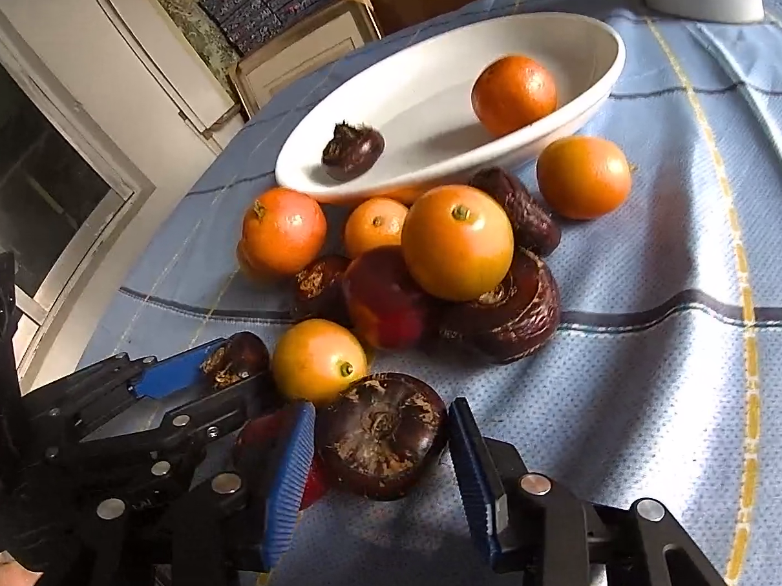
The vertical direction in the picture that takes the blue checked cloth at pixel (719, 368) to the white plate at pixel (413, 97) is up.
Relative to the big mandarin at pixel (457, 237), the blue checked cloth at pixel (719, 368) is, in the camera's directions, 8.2 cm to the right, 3.9 cm down and 2.3 cm back.
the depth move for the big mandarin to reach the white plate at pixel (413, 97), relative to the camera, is farther
